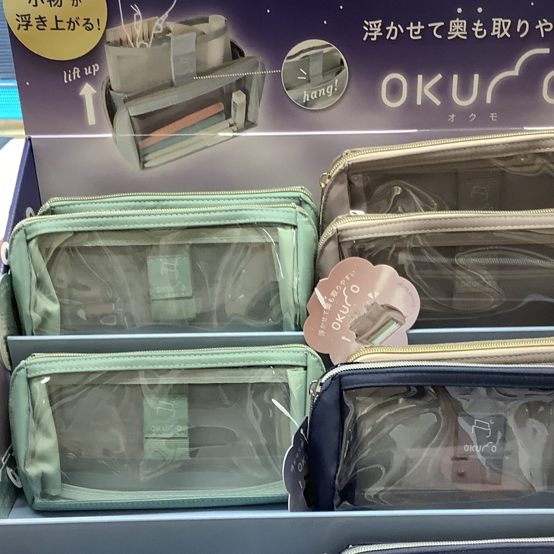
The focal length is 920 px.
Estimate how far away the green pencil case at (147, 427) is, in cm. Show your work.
Edge pixels: (9, 421), (307, 411)
True size ≈ 19.3 cm
Size in pixels = √((307 − 9)² + (421 − 411)²) = 298 px
Depth = focal length × true size ÷ size in pixels = 920 × 19.3 ÷ 298 = 59.6 cm
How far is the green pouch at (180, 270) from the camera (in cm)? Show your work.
Edge pixels: (10, 266), (314, 258)
True size ≈ 20.2 cm
Size in pixels = √((314 − 10)² + (266 − 258)²) = 304 px
Depth = focal length × true size ÷ size in pixels = 920 × 20.2 ÷ 304 = 61.1 cm
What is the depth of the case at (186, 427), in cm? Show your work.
Edge pixels: (9, 421), (307, 409)
True size ≈ 19.3 cm
Size in pixels = √((307 − 9)² + (421 − 409)²) = 298 px
Depth = focal length × true size ÷ size in pixels = 920 × 19.3 ÷ 298 = 59.6 cm
